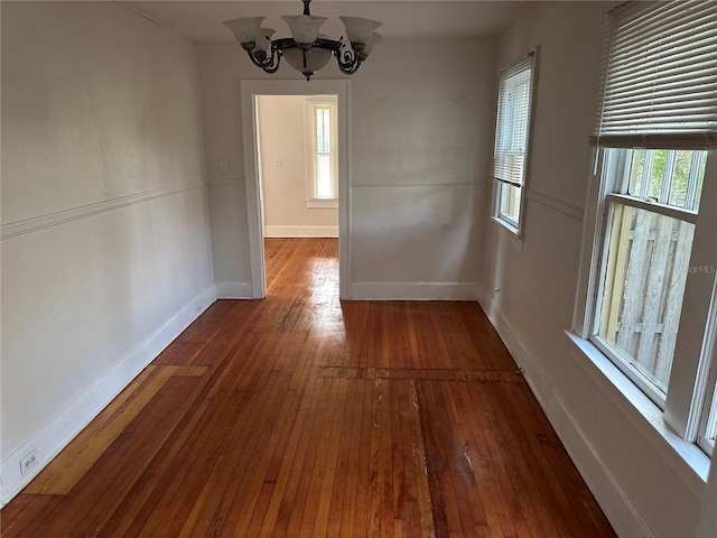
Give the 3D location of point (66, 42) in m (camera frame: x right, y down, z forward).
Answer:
(-1.51, -1.17, 2.48)

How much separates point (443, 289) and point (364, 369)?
174 centimetres

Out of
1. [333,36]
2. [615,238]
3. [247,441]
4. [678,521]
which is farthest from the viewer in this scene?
[333,36]

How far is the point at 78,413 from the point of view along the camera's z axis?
2592 mm

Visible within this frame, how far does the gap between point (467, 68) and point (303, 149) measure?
3.73 meters

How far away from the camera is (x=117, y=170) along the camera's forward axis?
2.98 meters

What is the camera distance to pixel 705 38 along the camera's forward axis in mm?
1451

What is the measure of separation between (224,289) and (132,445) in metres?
2.45

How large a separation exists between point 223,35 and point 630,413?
3.87 metres

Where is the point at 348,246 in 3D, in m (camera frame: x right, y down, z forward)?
(-0.09, -0.22, 4.69)

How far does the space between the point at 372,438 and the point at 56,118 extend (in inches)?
90.5

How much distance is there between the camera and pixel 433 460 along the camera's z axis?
237 centimetres

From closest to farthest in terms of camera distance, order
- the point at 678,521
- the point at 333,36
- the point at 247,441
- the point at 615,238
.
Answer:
1. the point at 678,521
2. the point at 615,238
3. the point at 247,441
4. the point at 333,36

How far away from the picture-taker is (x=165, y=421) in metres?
2.70

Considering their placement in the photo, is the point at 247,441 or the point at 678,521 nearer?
the point at 678,521

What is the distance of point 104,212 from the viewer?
9.35 feet

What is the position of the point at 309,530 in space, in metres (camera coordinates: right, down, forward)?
(-0.20, 1.06, 1.94)

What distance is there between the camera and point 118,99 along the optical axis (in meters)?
2.99

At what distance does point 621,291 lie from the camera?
6.95ft

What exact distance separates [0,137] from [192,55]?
8.06ft

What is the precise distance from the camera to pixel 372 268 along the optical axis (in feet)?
15.6

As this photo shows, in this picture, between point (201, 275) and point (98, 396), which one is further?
point (201, 275)
